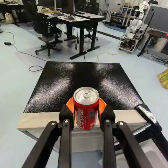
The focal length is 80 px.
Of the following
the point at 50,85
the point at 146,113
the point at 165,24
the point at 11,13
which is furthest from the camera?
the point at 11,13

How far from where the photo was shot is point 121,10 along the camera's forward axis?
16.734ft

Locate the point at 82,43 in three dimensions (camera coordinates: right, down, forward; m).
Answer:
(-0.034, -0.990, 2.101)

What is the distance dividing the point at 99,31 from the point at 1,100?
4441 millimetres

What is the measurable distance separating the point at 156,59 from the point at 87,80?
3109 millimetres

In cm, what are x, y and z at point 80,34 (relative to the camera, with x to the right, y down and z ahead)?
(-7.2, -111.8, 195.5)

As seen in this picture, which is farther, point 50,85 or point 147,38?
point 147,38

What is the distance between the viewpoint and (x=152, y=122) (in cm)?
27.3

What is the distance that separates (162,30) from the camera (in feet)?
7.604

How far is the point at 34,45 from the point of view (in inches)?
99.54

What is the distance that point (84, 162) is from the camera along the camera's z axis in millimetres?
761

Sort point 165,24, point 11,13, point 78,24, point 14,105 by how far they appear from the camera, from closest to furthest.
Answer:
point 14,105 < point 78,24 < point 165,24 < point 11,13

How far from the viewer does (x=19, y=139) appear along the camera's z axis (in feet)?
2.863

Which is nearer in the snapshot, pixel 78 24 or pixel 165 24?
pixel 78 24

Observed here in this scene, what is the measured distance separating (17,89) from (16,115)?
487 mm

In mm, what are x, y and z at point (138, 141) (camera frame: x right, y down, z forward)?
(229, 243, 329)

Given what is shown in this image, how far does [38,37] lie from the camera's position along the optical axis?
2.948 meters

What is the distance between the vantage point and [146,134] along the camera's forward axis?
11.59 inches

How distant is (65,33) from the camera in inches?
135.40

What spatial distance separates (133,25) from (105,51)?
93.7cm

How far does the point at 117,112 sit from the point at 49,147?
0.267 metres

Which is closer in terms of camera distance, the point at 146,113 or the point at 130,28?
the point at 146,113

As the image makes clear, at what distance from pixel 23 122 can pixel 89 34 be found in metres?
3.425
